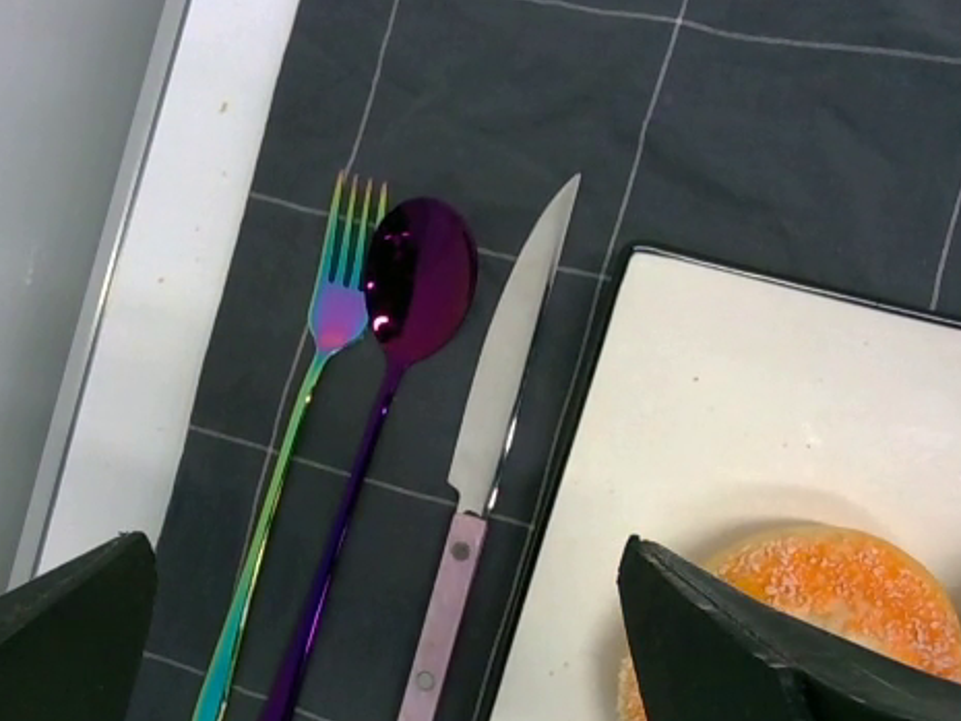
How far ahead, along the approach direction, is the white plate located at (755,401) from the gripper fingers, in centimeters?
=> 9.0 cm
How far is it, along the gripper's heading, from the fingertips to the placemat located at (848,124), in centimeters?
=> 15.8 cm
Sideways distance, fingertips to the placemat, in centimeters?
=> right: 14.2 cm
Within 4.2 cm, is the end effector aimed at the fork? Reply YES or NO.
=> NO
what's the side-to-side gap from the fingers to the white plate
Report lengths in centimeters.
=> right: 11.0 cm
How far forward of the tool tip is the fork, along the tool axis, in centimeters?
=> 14.3 cm
